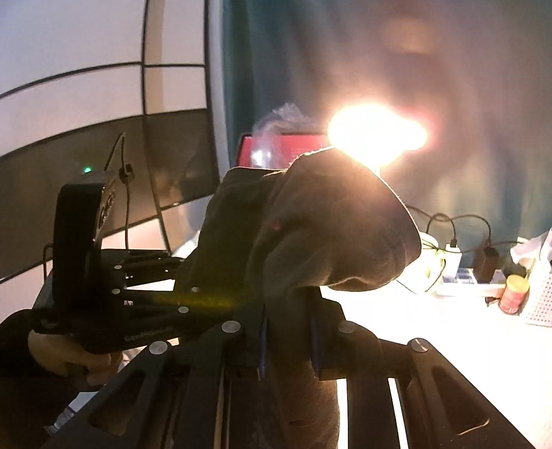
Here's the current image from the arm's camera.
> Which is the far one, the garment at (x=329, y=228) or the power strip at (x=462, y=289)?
The power strip is deeper.
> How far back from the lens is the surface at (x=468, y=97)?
The depth is 27.1 centimetres.
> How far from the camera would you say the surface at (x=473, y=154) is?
Roughly 31.5 centimetres.
